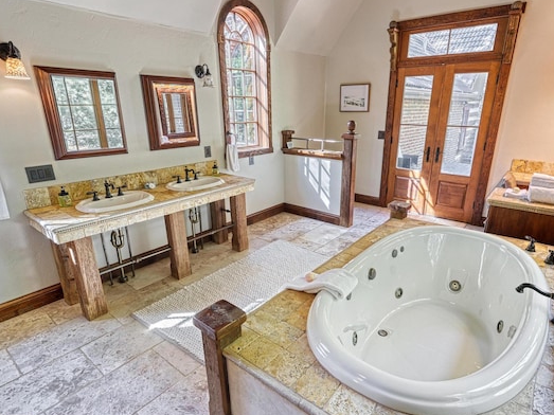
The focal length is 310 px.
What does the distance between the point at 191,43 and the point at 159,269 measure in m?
2.29

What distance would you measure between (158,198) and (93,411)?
1.57m

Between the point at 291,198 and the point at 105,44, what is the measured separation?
2.82 m

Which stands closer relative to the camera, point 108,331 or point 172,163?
point 108,331

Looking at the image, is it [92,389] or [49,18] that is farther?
[49,18]

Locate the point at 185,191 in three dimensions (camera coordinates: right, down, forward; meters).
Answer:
(-0.83, -0.15, 2.97)

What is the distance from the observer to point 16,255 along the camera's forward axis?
2.53m

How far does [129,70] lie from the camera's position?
288 centimetres

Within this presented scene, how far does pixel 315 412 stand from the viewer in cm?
109

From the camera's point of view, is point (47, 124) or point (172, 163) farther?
point (172, 163)

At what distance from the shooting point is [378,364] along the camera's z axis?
185cm

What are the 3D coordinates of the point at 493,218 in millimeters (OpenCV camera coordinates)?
(1862, 96, 2584)

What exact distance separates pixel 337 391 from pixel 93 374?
1.60m

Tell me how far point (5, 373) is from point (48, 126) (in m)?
1.71

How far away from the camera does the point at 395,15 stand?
162 inches

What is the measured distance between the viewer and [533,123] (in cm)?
341

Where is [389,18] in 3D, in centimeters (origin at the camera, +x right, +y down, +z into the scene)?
(152, -253, 418)

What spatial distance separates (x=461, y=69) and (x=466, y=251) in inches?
102

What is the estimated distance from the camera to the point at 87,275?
240 centimetres

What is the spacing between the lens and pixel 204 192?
298cm

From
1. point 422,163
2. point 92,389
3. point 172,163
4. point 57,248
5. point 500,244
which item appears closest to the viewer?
point 92,389

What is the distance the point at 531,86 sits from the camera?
11.0 feet

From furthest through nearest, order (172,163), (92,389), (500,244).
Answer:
(172,163), (500,244), (92,389)
